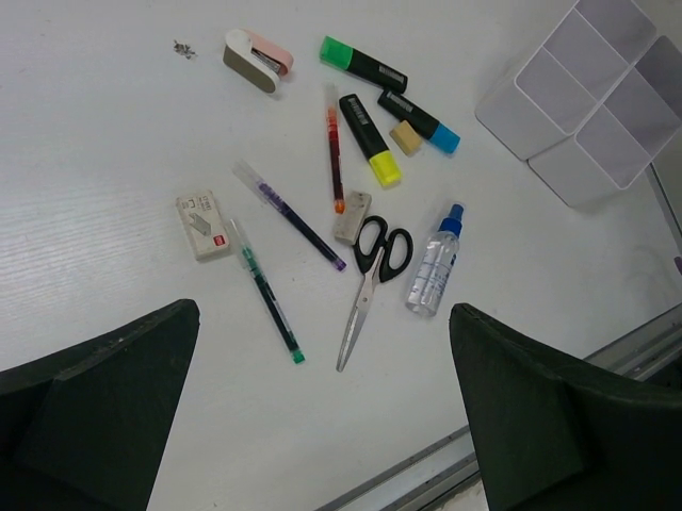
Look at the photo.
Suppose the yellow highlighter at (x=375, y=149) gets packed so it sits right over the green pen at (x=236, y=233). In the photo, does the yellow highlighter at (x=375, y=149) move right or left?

left

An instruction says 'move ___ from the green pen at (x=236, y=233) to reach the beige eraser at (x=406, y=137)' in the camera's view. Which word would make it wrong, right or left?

left

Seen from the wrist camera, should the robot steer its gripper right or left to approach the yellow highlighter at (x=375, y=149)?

right

